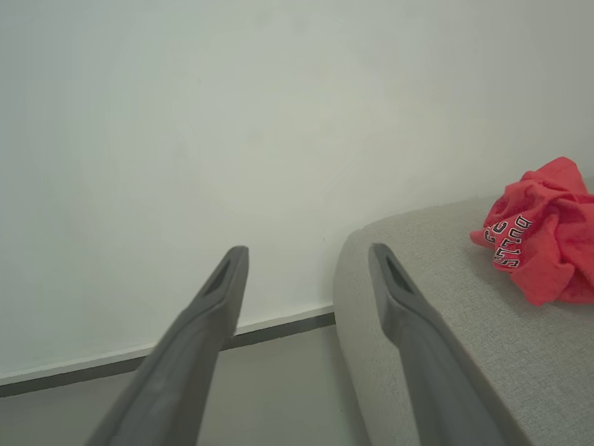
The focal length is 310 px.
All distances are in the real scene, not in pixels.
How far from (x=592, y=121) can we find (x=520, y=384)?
706mm

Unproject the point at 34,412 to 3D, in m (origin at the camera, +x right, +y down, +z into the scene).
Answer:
(-0.582, 0.416, 0.652)

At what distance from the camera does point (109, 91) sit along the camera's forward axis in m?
0.518

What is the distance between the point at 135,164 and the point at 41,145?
147mm

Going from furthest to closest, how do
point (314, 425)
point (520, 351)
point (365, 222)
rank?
point (365, 222)
point (314, 425)
point (520, 351)

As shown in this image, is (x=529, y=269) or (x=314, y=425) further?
(x=314, y=425)

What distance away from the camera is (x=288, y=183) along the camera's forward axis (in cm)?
60.2

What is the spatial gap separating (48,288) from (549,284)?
819mm

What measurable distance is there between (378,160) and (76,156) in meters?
0.539

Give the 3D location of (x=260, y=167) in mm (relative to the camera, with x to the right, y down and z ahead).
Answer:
(-67, -103, 586)

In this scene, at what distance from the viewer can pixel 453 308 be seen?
0.985ft

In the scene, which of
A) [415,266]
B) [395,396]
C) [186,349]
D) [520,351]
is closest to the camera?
[186,349]

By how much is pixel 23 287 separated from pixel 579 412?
0.863m

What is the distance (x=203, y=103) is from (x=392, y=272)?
52.5cm

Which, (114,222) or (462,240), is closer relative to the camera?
(462,240)

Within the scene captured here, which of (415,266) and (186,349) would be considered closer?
(186,349)

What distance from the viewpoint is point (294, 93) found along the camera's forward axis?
54.7 centimetres

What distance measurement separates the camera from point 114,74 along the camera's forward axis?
1.672 feet

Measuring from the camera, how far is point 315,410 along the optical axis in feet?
1.829

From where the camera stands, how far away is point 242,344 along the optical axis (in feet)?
2.386

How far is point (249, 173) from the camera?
1.928 feet

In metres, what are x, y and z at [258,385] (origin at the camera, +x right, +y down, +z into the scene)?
(-0.082, 0.348, 0.630)

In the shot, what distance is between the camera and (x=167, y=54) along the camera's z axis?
0.507 metres
